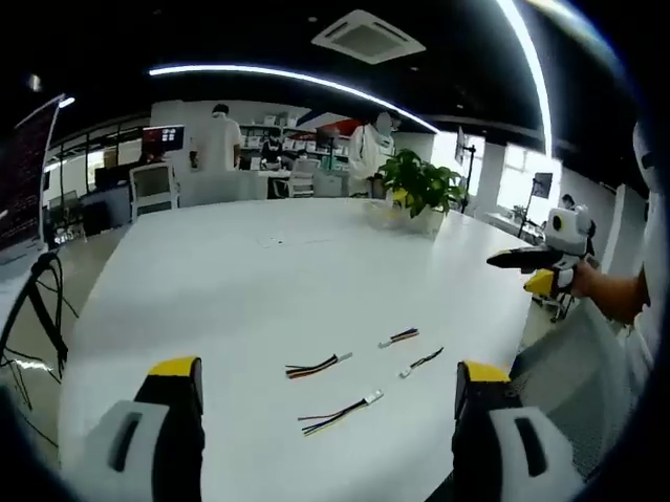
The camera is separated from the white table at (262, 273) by 428 mm.
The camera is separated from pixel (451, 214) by 1513 mm.
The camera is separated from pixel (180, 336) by 234 mm.
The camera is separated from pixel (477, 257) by 686 mm.
